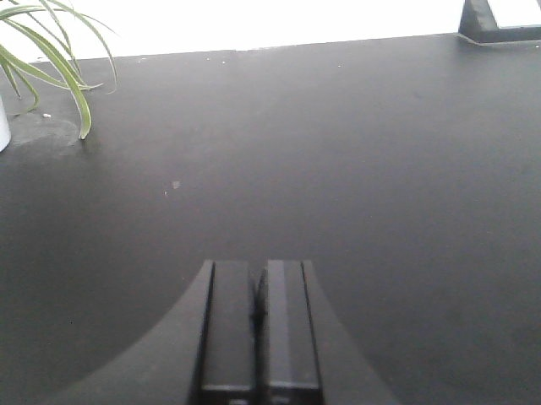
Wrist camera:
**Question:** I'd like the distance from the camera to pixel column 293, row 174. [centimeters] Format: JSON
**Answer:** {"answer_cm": 41.9}

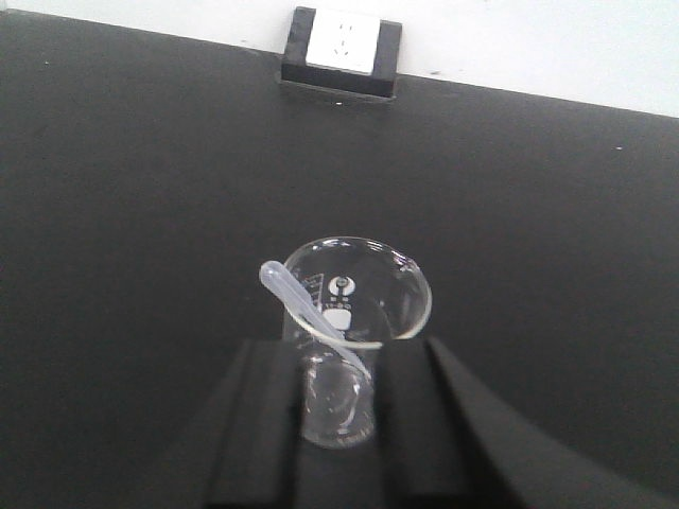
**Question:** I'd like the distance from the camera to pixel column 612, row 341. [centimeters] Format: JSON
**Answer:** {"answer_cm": 37.8}

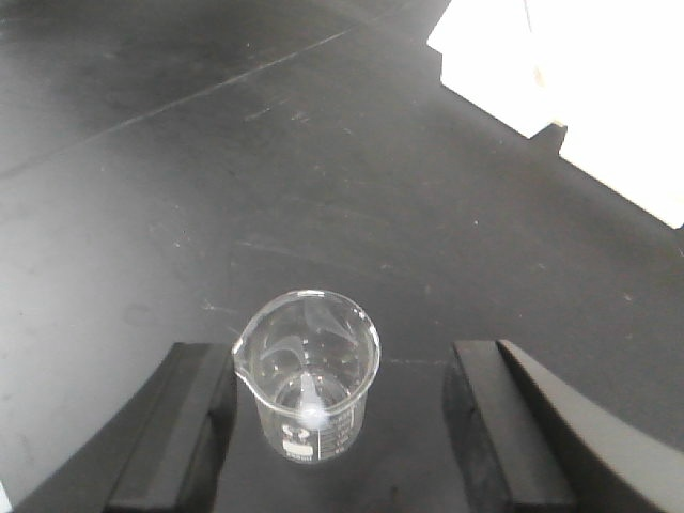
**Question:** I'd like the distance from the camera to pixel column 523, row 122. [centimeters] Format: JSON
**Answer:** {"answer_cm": 53.9}

